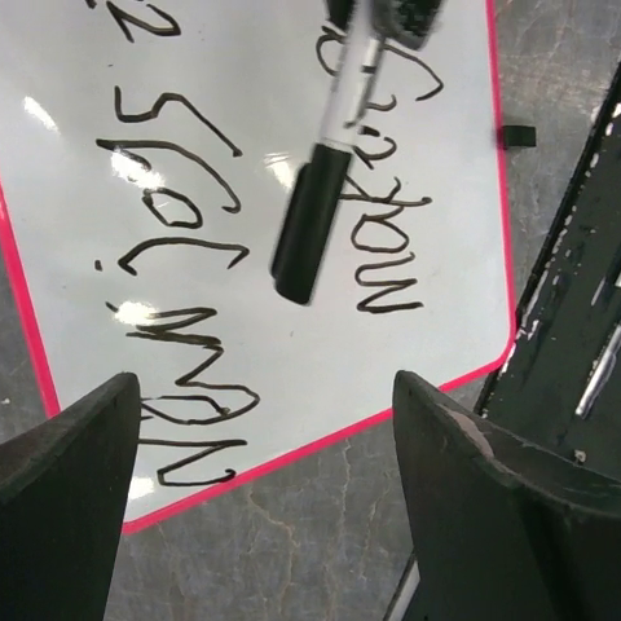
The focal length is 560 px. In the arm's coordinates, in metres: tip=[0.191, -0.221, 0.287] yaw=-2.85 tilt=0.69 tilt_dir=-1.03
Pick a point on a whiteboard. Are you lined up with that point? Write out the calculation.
Whiteboard: pixel (142, 104)
Spot straight below the gripper: (324, 283)
Offset right in the picture ≈ -0.074 m
Offset up in the picture ≈ 0.086 m
Picture right, in the arm's axes = (cos(yaw), sin(yaw)) = (cos(-2.85), sin(-2.85)) = (-0.958, -0.287)
Picture up, in the arm's axes = (-sin(yaw), cos(yaw)) = (0.287, -0.958)
Move = offset right × picture right + offset up × picture up = -0.074 × (-0.958, -0.287) + 0.086 × (0.287, -0.958) = (0.096, -0.061) m
New position = tip + move = (0.191, -0.221) + (0.096, -0.061) = (0.287, -0.282) m
Length of the move = √(0.096² + (-0.061)²) = 0.114 m
Lined up (within 0.02 m)? 0.114 ≥ 0.02, so no
